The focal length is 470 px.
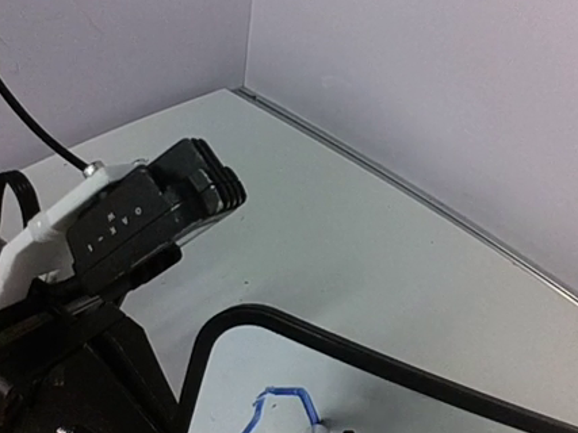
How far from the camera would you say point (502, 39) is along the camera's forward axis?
415 millimetres

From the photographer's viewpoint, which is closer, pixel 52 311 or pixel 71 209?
pixel 71 209

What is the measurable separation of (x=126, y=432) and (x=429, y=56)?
0.479 m

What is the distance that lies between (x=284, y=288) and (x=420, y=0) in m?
0.341

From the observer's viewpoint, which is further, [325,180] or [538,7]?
[325,180]

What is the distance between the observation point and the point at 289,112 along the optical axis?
679 mm

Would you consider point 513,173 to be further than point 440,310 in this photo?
Yes

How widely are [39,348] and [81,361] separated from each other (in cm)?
1.5

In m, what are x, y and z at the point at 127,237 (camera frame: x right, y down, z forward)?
(-0.044, 0.006, 0.123)

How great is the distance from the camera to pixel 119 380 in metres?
0.154

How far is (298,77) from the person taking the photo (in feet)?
2.122

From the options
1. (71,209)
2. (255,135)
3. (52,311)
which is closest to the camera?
(71,209)

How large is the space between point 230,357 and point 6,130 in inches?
18.73

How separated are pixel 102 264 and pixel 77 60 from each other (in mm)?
467

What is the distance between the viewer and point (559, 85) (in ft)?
1.282

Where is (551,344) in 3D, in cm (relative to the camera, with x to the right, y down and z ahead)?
(24.9, 12.1, 38.3)

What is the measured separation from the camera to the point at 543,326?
15.70 inches

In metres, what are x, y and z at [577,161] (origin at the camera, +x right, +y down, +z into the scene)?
(0.291, -0.058, 0.408)

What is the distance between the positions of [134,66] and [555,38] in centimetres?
49.5

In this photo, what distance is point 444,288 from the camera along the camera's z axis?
0.425 m

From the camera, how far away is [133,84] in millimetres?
580

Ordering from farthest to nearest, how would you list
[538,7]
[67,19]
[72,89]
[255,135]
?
[255,135] > [72,89] > [67,19] > [538,7]

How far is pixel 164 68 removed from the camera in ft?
1.984
